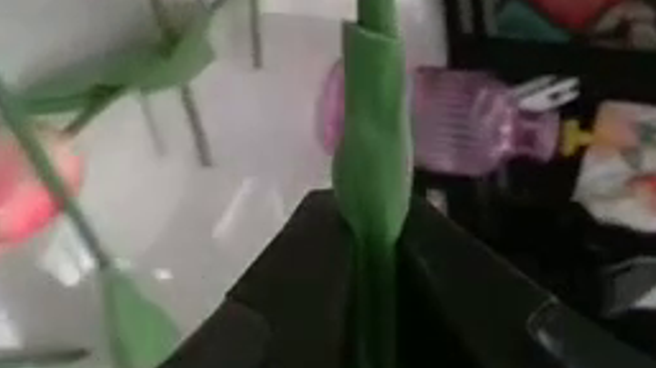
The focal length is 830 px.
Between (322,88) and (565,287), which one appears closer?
(322,88)

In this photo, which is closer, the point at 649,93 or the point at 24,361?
the point at 24,361

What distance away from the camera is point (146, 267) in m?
0.36

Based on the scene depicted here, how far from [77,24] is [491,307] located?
25.1cm

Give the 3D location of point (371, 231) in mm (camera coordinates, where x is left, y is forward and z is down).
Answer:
(-5, 93, 5)

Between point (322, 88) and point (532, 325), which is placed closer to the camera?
point (532, 325)

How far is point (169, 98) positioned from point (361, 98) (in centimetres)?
27.7

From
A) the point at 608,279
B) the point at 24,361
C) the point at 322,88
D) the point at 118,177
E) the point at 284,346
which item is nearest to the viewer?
the point at 284,346

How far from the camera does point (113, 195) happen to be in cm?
33.1

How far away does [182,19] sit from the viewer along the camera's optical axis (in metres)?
0.35

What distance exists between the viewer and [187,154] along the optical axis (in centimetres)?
37.3

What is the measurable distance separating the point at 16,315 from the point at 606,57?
496 millimetres

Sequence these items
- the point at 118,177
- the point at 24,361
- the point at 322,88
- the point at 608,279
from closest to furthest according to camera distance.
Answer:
1. the point at 24,361
2. the point at 118,177
3. the point at 322,88
4. the point at 608,279

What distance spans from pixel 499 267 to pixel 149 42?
10.61 inches

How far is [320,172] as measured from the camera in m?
0.51

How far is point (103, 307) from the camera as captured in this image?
1.113ft

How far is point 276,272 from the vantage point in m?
0.08

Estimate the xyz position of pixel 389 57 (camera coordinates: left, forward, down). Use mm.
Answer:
(-6, 85, -13)

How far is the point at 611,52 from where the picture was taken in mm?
639

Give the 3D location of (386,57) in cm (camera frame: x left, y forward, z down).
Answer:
(-0.6, 8.5, -1.3)

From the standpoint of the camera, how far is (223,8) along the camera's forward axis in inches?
14.77

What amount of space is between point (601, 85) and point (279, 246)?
60.6 cm
